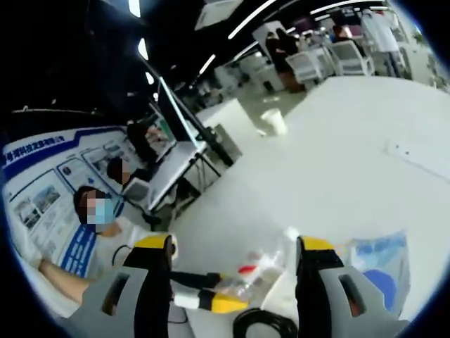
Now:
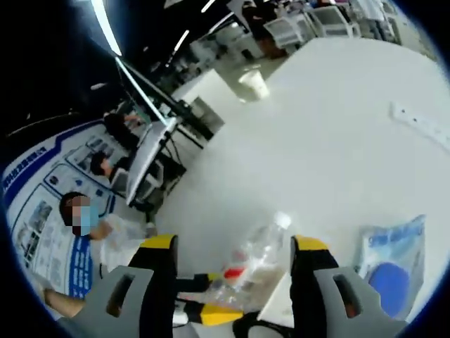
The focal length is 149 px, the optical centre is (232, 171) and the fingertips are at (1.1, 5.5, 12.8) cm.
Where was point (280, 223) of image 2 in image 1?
[288, 235]
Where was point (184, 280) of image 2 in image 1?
[197, 275]
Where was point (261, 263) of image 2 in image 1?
[272, 263]
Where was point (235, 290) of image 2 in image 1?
[246, 284]
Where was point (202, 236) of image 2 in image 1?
[216, 246]
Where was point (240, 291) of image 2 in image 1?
[251, 285]
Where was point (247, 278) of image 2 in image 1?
[258, 274]
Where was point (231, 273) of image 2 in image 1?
[245, 269]
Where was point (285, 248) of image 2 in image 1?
[291, 254]
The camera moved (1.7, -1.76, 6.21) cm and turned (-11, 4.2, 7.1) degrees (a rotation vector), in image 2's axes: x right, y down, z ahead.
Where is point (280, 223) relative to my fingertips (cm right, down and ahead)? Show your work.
Same point in image 1: (288, 235)
Lens distortion: too large to triangulate
Depth by eye: about 20.4 cm
Right of the camera: about 7.1 cm
Down from the camera: about 7.7 cm
From the fingertips = (right, down, depth) - fingertips = (7.1, 7.7, 20.4) - (1.1, 5.5, 12.8) = (6.0, 2.2, 7.6) cm
Would closing now pinch that exact spot? no
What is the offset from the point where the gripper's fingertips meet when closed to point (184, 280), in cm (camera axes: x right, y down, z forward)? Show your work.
Same point in image 1: (197, 275)
Lens distortion: too large to triangulate
Depth by eye: about 17.6 cm
Right of the camera: about -7.3 cm
Down from the camera: about 16.7 cm
From the fingertips = (right, down, depth) - fingertips = (-7.3, 16.7, 17.6) - (1.1, 5.5, 12.8) = (-8.4, 11.2, 4.8) cm
Would closing now pinch that exact spot? no
